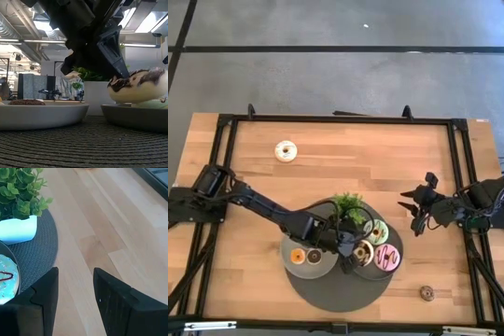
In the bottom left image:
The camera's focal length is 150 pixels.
- Estimate the straight-line distance from the gripper tips to the white pot located at (x=14, y=228).
- Distance is 15.8 cm.
